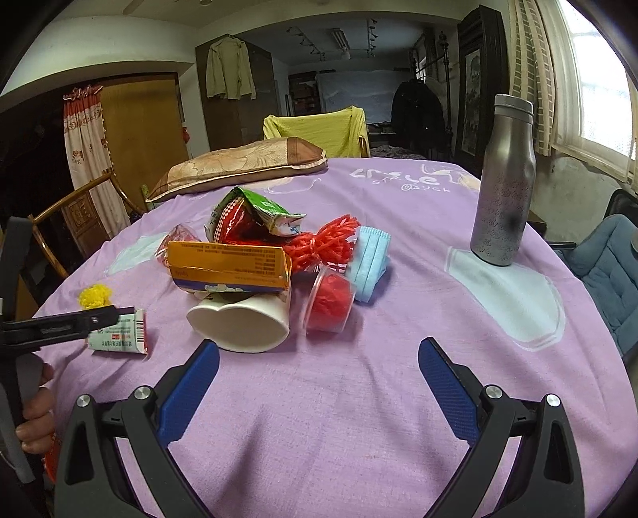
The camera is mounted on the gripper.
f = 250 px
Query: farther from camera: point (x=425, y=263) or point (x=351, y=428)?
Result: Point (x=425, y=263)
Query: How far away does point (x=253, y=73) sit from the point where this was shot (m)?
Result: Approx. 2.00 metres
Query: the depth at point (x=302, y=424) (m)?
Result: Approx. 0.14 metres
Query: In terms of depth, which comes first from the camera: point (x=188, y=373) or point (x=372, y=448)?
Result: Point (x=188, y=373)
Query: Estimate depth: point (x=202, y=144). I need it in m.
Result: Approx. 2.18 metres
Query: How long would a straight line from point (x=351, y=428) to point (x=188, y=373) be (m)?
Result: Approx. 0.10 metres
